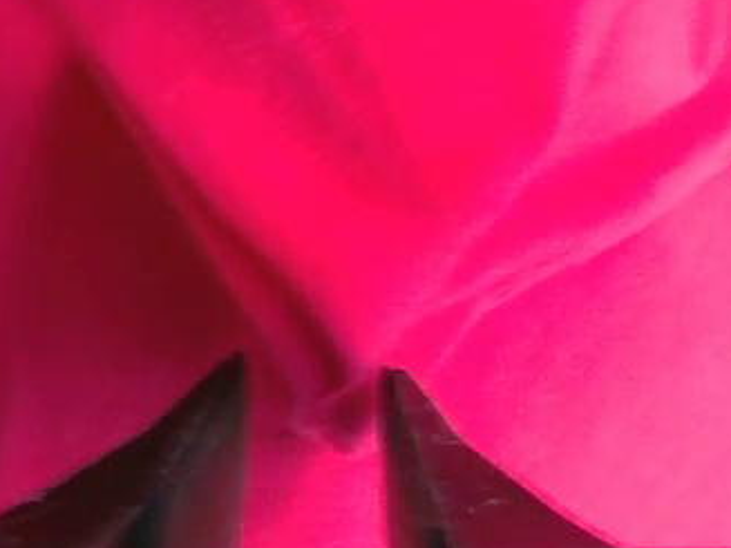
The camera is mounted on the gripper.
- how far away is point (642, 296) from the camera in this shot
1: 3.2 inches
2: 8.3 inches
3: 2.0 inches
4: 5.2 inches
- 2
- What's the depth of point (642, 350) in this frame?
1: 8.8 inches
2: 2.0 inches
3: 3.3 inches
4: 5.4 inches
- 1
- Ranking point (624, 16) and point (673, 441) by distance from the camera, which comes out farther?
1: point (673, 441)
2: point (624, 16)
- 1
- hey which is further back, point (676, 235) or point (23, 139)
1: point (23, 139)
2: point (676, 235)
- 2
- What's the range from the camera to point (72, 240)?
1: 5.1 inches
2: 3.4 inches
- 1
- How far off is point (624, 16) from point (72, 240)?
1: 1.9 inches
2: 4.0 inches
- 2
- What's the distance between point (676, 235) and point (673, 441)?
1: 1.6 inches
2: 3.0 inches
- 2
